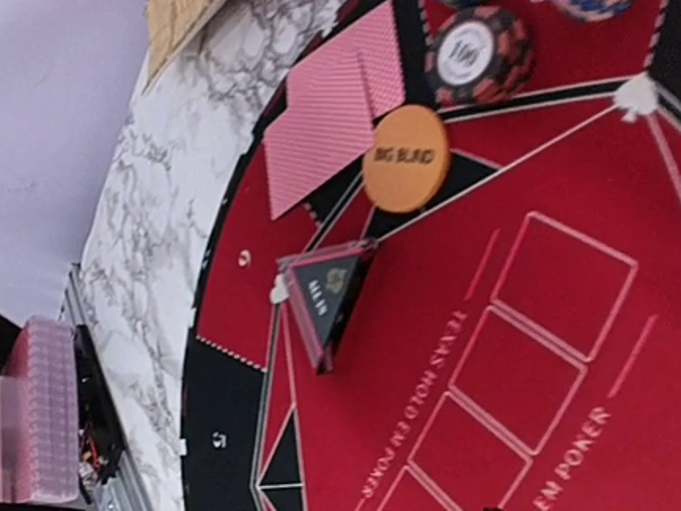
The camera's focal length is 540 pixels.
### In this picture, how far from the camera is the point at (395, 176)?
A: 9.3 inches
B: 19.3 inches
C: 27.8 inches
D: 13.4 inches
A

### How much distance separates the camera from the flat orange disc at pixel (406, 158)?
A: 14.7 inches
B: 9.2 inches
B

### How far is the point at (334, 65) from where the picture was taken?
A: 17.6 inches
B: 7.2 inches
C: 11.3 inches
C

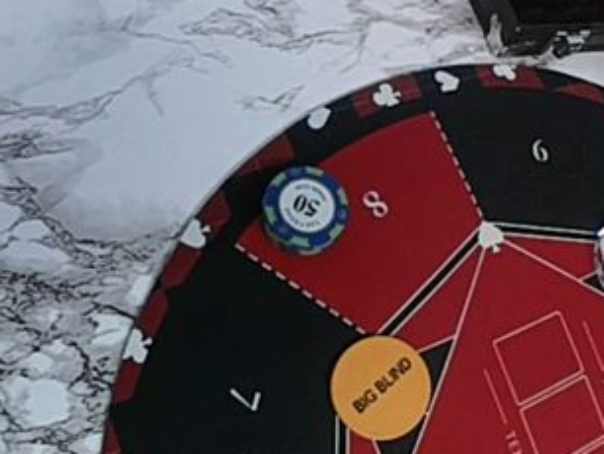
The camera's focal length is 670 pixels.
### In this picture, how far from the camera is the orange disc at pixel (379, 385)?
A: 4.0 inches
B: 20.8 inches
C: 12.0 inches
D: 6.9 inches
C

### How much distance separates the camera from the point at (188, 151)?
A: 40.8 inches
B: 18.9 inches
C: 27.8 inches
D: 12.9 inches
D

### How far is the point at (22, 229) from where the picture was taken?
A: 17.5 inches
B: 11.7 inches
B

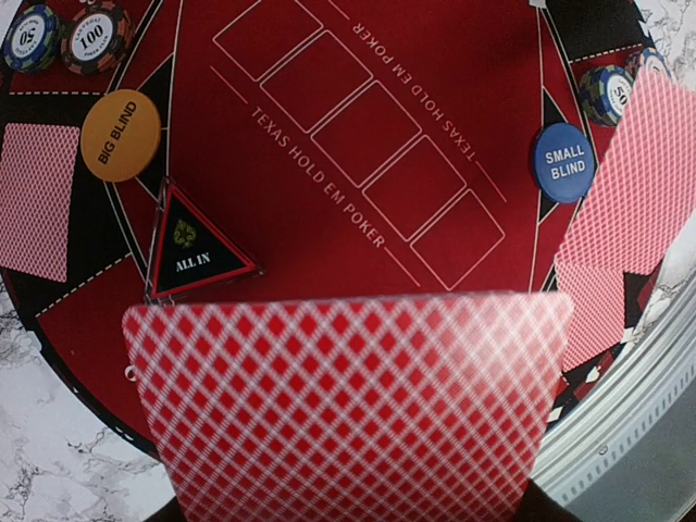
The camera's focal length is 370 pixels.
### In this picture, how far from the camera is the point at (445, 362)?
A: 1.0 inches
B: 1.8 inches
B

### How much distance separates the camera from the point at (264, 104)?
A: 3.5 inches
B: 6.5 inches
C: 1.9 inches
B

### How far is the point at (62, 235) from where the picture was taken?
A: 11.6 inches
B: 38.6 inches
C: 21.2 inches
D: 6.3 inches
D

